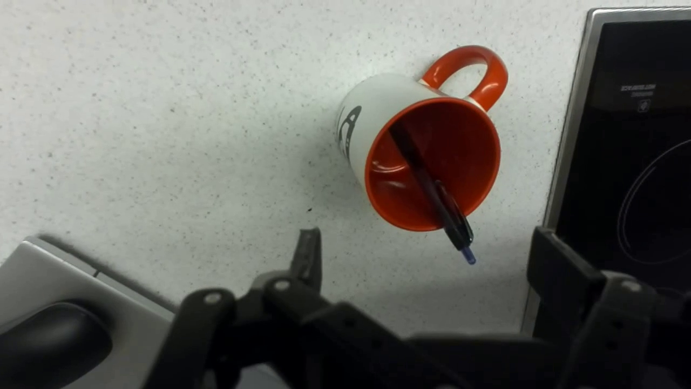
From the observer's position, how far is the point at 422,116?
28.2cm

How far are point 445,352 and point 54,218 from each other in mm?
312

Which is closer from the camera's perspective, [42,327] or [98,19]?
[98,19]

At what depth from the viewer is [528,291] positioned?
1.338 feet

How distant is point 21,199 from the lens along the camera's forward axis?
0.282 metres

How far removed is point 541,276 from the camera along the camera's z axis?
15.1cm

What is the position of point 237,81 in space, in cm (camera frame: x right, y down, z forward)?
(-7.7, -8.1, 27.8)

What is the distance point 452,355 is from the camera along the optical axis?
0.295 feet

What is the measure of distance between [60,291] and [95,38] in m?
0.185

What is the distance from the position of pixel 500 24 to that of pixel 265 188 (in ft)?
0.710

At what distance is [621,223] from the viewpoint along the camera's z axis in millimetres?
385

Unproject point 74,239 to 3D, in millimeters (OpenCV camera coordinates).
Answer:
(-207, 33, 302)

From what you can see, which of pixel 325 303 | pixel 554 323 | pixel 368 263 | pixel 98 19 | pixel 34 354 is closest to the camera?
pixel 325 303

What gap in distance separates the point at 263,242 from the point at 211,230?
4.3 centimetres

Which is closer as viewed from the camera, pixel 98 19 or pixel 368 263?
pixel 98 19

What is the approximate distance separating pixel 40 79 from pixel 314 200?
201 millimetres

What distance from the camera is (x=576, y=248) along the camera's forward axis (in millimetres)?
386

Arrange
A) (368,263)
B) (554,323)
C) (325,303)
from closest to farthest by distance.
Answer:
(325,303) < (368,263) < (554,323)

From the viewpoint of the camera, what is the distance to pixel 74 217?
0.295m

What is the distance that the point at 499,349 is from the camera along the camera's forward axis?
0.092 m

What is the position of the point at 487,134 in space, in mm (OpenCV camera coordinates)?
(79, -35, 224)

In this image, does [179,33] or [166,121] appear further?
[166,121]

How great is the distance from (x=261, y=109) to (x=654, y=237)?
40.4 cm
